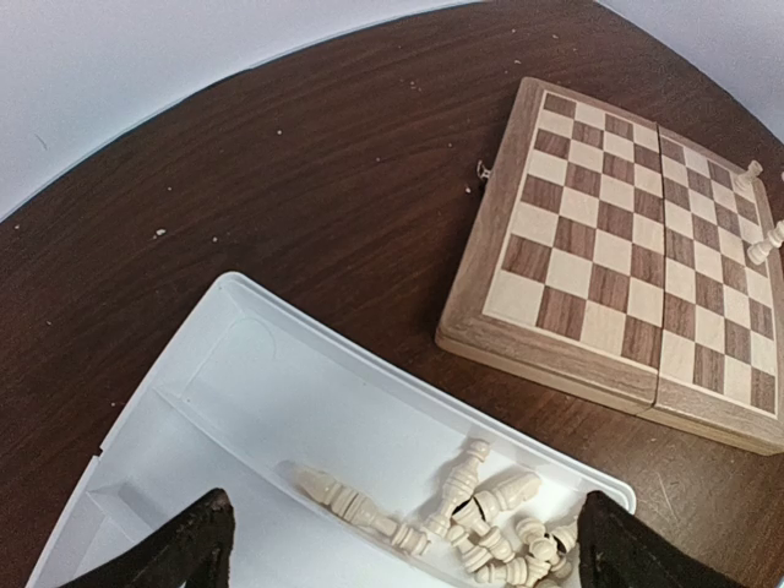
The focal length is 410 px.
Are my finger tips less than 6.4 centimetres off from the cream-white pawn @ column 344, row 501?
No
Exercise: find the lateral displacement from the fingertips to the board @ column 603, row 263. Roughly is fine. Don't use digits.
Right: thirteen centimetres
Quick check: fingertips to the board @ column 603, row 263, along the approach axis, how far? Roughly is fine. Don't use digits.
Nineteen centimetres
Need to know: does aligning with the white tray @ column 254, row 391 require a leftward move of the jaws?
Yes
how far forward along the tool axis is the white tray relative to the finger tips
Roughly is fine. Don't use digits.
Thirteen centimetres
